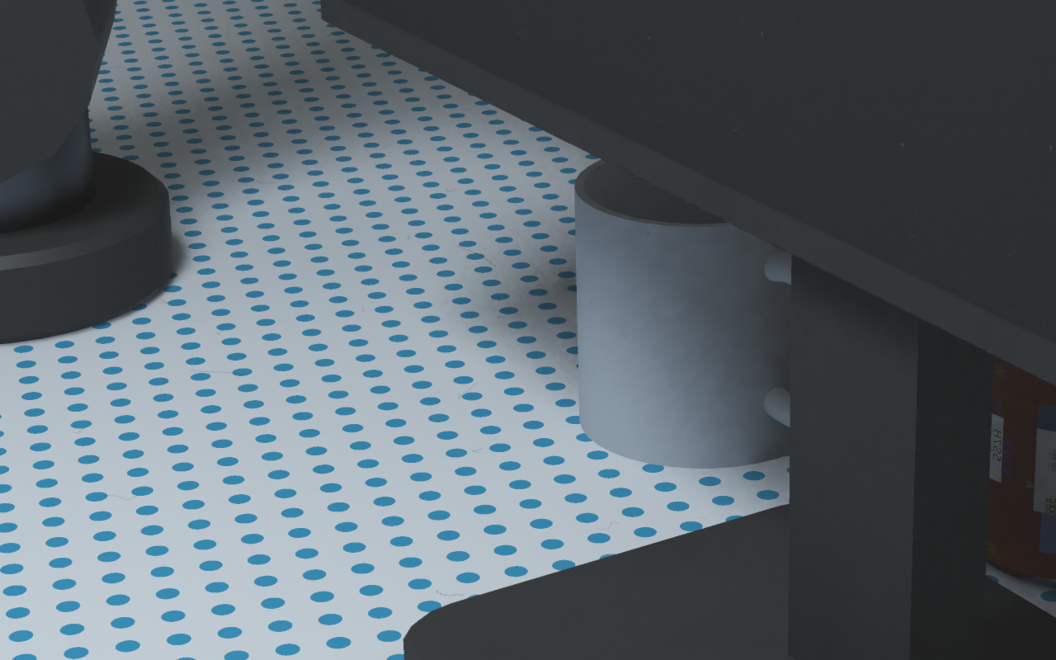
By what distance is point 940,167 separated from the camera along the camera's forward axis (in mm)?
672

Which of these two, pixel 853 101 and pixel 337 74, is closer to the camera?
pixel 853 101

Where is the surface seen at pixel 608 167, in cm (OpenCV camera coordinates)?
(2.8, -5.6, 97.3)

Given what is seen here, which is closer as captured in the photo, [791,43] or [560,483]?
[791,43]

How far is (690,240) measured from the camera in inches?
35.83

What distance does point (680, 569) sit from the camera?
2.792 ft

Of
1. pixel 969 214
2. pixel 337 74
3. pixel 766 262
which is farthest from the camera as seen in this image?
pixel 337 74

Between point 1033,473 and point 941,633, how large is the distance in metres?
0.103

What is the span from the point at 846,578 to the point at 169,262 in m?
0.423

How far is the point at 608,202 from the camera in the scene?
97.7 centimetres

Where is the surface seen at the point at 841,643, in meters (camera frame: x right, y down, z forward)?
(0.086, 0.086, 0.775)

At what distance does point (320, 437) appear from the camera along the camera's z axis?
0.972 meters

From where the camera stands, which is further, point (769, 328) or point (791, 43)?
point (769, 328)

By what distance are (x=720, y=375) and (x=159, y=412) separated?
0.206 metres

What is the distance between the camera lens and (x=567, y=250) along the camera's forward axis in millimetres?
1136

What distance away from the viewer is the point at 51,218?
1.078 metres

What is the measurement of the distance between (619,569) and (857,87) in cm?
21.3

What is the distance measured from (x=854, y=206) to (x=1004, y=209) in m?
0.060

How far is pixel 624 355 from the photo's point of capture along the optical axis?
3.071 ft

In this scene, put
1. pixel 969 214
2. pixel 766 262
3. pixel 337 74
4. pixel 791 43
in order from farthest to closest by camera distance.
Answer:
pixel 337 74 > pixel 766 262 > pixel 791 43 > pixel 969 214

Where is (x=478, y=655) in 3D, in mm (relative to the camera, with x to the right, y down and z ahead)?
(-14, 93, 805)

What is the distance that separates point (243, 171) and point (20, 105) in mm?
215

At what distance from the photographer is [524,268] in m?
1.118
